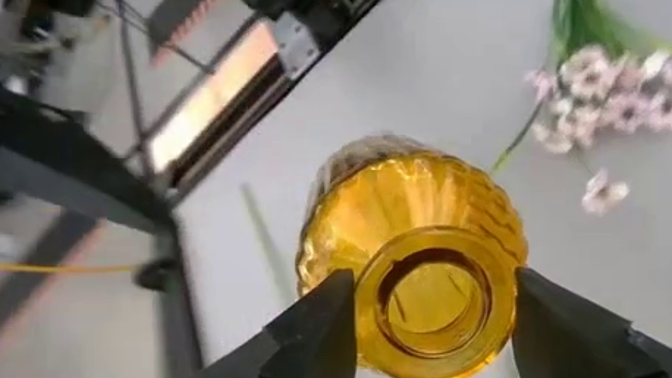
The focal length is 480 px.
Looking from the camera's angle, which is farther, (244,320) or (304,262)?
(244,320)

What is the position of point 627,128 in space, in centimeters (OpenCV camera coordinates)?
(22.2, -4.7, 34.1)

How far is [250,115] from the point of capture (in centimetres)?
68.0

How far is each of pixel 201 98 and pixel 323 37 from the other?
10.58 inches

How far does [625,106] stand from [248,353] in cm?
36.7

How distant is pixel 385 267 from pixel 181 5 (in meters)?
3.274

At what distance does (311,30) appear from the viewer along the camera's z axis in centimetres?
60.8

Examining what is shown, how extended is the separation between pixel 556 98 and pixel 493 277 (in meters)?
0.329

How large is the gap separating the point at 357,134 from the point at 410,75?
0.284ft

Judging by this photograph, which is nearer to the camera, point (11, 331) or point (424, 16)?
point (424, 16)

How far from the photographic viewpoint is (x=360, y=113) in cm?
54.7

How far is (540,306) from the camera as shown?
8.1cm

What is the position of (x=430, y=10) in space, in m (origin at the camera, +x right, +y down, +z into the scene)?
(0.105, -0.196, 0.525)

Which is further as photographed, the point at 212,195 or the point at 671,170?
the point at 212,195

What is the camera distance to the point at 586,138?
366mm

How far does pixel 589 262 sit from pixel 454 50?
0.258 m

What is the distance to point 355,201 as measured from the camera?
0.112 meters

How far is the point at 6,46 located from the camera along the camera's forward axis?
162 mm

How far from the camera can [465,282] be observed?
0.327 feet

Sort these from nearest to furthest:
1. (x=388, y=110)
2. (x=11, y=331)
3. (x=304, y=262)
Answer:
(x=304, y=262)
(x=388, y=110)
(x=11, y=331)

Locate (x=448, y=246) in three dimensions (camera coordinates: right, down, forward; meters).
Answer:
(0.024, 0.012, 0.100)

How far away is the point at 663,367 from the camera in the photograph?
56mm

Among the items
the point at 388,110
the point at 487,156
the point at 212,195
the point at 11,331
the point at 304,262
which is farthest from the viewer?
the point at 11,331
